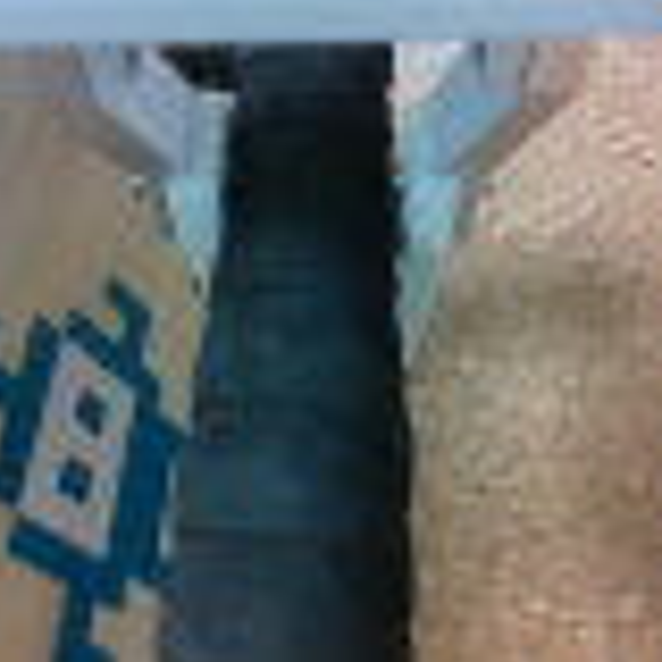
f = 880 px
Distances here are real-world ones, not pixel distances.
* **dist the spot at pixel (532,431) to the spot at pixel (448,532):** 0.039 m
* **dist the spot at pixel (532,574) to the spot at pixel (574,155):** 0.155 m
* **dist the spot at pixel (439,599) to the spot at pixel (406,96):** 0.198 m
* **camera range gap the spot at pixel (406,96) over the spot at pixel (448,532):** 0.091 m
* **the spot at pixel (532,574) or the spot at pixel (574,155) in front:** the spot at pixel (532,574)
